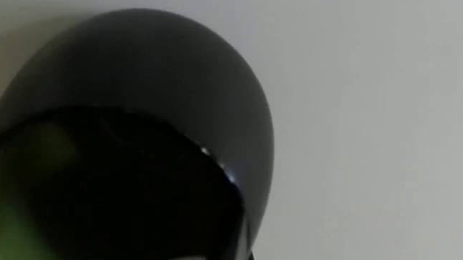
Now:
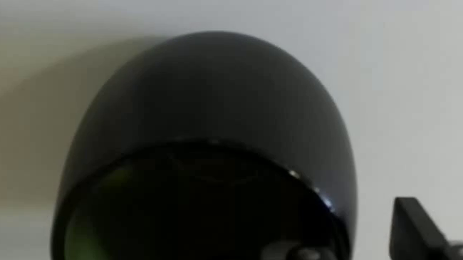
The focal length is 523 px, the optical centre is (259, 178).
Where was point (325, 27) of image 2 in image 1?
[258, 10]
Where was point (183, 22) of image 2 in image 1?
out of view
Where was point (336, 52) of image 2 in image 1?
[268, 35]
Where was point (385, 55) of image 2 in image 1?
[315, 40]
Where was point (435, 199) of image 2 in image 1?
[365, 181]
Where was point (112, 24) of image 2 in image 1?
out of view
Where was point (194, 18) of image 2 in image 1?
out of view
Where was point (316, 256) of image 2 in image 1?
on the gripper
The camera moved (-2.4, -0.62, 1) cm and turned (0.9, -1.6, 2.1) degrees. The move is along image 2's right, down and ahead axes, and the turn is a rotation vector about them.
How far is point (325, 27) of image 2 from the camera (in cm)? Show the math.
Same point in image 1: (258, 10)
Lens distortion: small
Without the rotation = (258, 10) rotated by (-0.9, 1.6, -2.1) degrees = (267, 19)
Disparity in x = 267 - 325 = -58 px
Pixels from centre = 267 - 259 = 8 px
Depth = (focal length · move right - pixels from centre · move ahead) / disparity = (523 · (-2.4) - 8 · 1) / (-58) = (-1255.2 - 8) / (-58) = -1263.2 / (-58) = 21.8 cm
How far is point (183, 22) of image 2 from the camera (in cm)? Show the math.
Same point in image 1: out of view, so can't triangulate
Depth ≈ 21.5 cm
